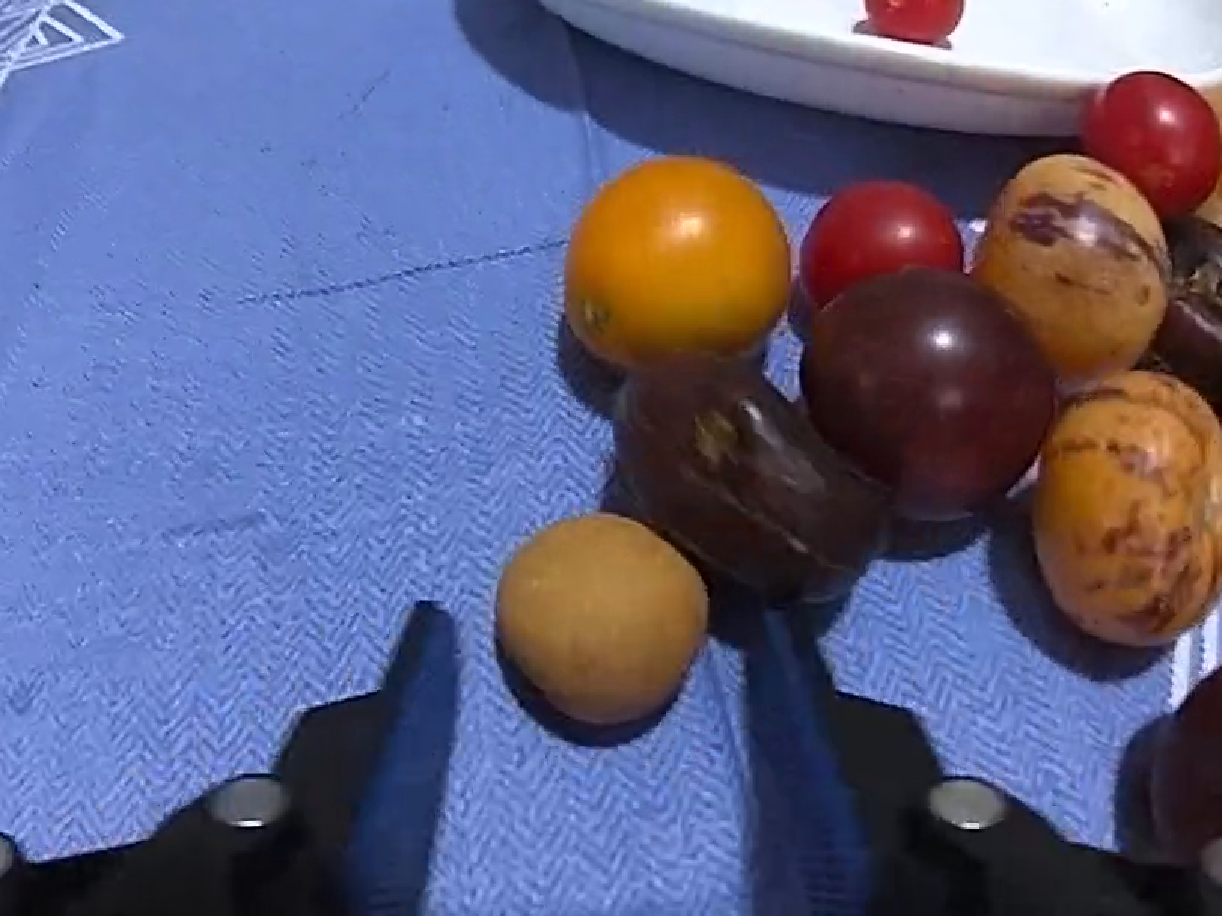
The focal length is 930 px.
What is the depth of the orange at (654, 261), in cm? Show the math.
Real size ~ 3.6 cm
Edges: (565, 272), (788, 245)
Apparent size = sqrt((788 - 565)**2 + (272 - 245)**2) = 225 px
Depth = focal length * real size / apparent size = 930 * 3.6 / 225 = 14.9 cm
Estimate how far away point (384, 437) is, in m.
0.157
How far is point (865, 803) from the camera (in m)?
0.078
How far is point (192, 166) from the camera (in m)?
0.213
